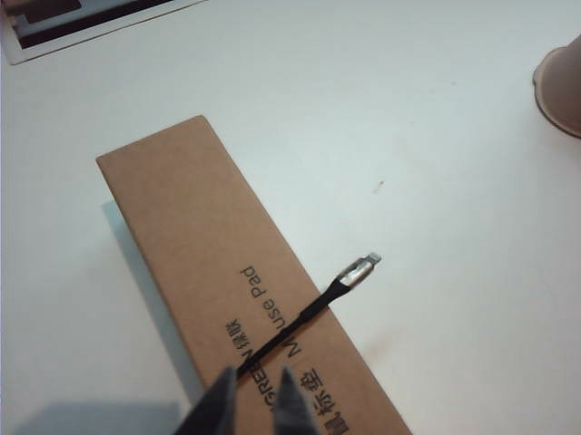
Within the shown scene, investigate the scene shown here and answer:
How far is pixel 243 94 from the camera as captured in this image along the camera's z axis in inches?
13.50

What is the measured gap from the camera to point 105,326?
0.819ft

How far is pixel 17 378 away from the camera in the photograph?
0.23m

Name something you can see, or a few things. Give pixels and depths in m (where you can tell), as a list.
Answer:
- cardboard box [238,291]: 0.195 m
- table [437,181]: 0.309 m
- charging cable [304,313]

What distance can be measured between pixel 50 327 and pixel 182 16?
291 millimetres

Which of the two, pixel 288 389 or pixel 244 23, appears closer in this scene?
pixel 288 389

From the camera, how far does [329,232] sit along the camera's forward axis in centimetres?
28.5

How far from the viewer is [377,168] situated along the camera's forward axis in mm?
313

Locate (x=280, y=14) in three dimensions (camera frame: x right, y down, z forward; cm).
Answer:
(-1.6, -19.4, 39.2)

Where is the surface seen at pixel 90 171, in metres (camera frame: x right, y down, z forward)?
(-0.151, -0.034, 0.301)

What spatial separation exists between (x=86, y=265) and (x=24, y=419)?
0.09 meters

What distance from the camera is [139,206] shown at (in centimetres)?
21.5

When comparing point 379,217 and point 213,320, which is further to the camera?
point 379,217

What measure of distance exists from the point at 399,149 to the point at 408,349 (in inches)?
5.96

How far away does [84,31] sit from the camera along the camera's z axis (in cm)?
37.1

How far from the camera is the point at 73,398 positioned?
23.0 cm

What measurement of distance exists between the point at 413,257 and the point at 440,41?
223 millimetres

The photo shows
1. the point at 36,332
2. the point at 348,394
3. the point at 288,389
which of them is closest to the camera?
the point at 288,389
